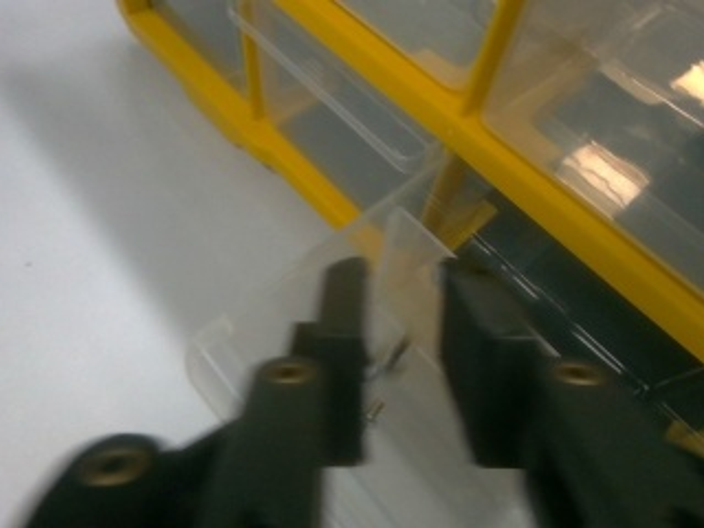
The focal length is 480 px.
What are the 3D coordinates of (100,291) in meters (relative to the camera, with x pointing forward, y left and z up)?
(0.235, 0.123, -0.013)

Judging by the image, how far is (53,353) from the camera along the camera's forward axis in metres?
0.218

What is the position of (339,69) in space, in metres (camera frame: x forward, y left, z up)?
(0.177, 0.004, 0.072)

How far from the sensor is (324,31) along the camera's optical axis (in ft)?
0.556

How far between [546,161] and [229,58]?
193 mm

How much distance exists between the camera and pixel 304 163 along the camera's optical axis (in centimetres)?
25.4

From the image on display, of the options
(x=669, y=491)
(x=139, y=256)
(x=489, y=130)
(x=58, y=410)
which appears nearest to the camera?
(x=669, y=491)

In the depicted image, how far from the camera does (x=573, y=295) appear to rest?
0.724 feet

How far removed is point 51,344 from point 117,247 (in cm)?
5.5

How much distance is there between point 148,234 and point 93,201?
0.125 feet

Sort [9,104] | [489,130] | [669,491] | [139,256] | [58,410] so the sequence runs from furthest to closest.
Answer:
[9,104], [139,256], [58,410], [489,130], [669,491]

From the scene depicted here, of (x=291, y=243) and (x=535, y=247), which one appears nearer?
(x=535, y=247)

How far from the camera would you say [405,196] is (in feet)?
0.506

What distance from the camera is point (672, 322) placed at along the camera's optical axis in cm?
12.5

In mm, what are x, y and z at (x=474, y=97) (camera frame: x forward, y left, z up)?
(140, -36, 49)

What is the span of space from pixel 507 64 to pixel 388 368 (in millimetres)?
145

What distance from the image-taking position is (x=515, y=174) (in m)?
0.140

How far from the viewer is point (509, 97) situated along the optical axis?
0.133 meters

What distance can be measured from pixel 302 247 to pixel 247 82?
3.49 inches

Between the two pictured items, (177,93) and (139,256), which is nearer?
(139,256)

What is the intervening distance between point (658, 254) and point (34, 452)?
0.237 metres

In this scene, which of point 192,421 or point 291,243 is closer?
point 192,421

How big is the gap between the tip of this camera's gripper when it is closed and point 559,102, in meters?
0.067

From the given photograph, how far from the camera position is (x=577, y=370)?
2.57 inches

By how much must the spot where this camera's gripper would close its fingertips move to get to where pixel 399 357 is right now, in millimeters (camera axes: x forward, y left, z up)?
(118, -12, -38)

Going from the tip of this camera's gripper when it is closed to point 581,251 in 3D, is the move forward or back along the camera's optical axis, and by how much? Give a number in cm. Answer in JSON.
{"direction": "forward", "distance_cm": 2.3}

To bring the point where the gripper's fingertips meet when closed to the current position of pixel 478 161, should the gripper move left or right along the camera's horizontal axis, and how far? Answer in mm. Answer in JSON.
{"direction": "right", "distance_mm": 29}
